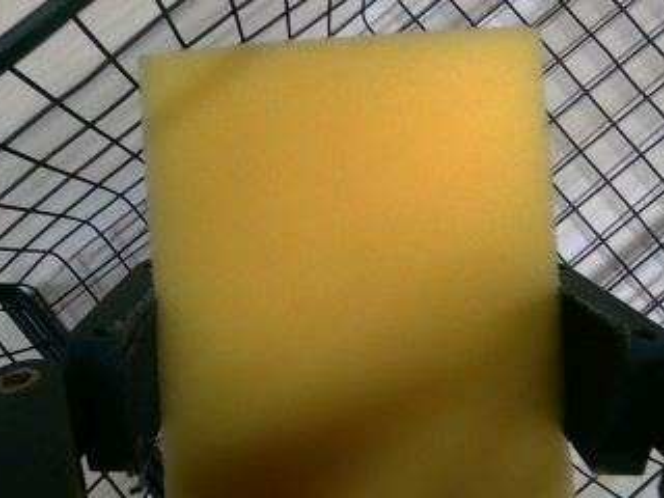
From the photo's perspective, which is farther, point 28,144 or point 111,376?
point 28,144

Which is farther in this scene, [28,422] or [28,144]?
[28,144]

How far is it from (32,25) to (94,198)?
0.256ft

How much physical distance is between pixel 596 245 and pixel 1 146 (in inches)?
6.14

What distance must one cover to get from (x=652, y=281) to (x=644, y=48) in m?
0.073

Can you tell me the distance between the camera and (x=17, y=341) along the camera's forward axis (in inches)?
5.21

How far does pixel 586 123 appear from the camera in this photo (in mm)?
144

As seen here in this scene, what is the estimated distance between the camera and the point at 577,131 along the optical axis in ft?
0.472

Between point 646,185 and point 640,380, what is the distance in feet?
0.329

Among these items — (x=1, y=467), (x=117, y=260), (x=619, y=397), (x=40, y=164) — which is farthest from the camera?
(x=117, y=260)

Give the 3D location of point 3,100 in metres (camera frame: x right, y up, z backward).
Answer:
(-0.104, 0.047, -0.136)

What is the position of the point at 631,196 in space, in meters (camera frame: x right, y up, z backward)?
(0.093, 0.016, -0.144)

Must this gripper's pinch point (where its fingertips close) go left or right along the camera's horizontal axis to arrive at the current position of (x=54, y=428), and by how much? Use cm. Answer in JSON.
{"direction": "left", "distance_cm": 3.7}

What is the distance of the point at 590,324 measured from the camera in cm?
7.5

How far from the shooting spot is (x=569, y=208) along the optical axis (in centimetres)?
14.3

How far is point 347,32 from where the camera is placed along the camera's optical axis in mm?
142

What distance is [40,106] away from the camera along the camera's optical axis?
137mm

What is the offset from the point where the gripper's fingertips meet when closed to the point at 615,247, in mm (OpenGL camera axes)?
(84, 8, -29)

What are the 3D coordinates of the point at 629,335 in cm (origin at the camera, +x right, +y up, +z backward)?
(4.4, -1.3, -6.8)

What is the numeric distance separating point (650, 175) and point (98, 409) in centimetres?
16.2

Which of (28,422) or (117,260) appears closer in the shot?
(28,422)

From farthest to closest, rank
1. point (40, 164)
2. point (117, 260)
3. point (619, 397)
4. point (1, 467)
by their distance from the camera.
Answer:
1. point (117, 260)
2. point (40, 164)
3. point (619, 397)
4. point (1, 467)

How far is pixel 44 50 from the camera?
0.452 feet

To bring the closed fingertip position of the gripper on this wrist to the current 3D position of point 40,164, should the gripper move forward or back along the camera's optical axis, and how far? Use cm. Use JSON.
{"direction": "back", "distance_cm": 2.2}

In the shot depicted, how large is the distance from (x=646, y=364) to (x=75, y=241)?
14.3cm

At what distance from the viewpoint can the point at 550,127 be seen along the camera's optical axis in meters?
0.144

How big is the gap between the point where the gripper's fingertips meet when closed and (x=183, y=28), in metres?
0.095
